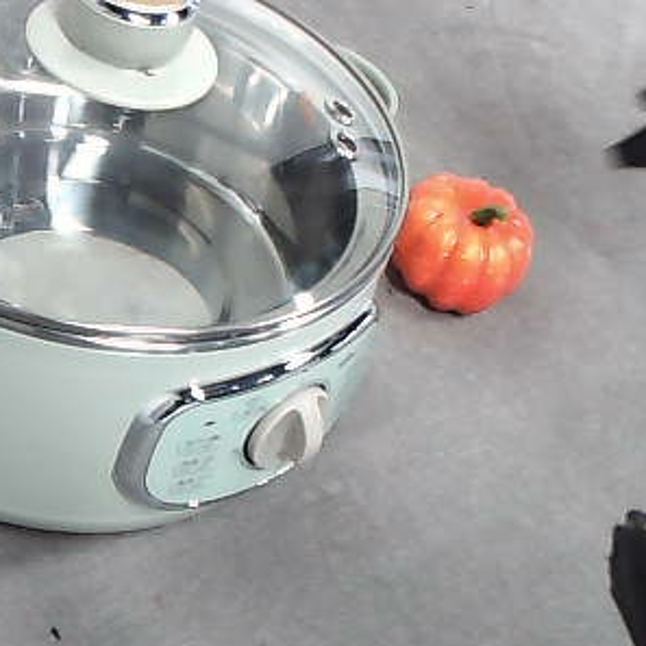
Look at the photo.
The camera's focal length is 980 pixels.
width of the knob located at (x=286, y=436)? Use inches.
1.4
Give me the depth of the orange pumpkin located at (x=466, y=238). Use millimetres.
547
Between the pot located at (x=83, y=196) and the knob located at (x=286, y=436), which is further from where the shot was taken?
pot
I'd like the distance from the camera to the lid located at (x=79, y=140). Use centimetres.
48.7
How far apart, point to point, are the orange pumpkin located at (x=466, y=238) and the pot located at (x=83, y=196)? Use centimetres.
20.9
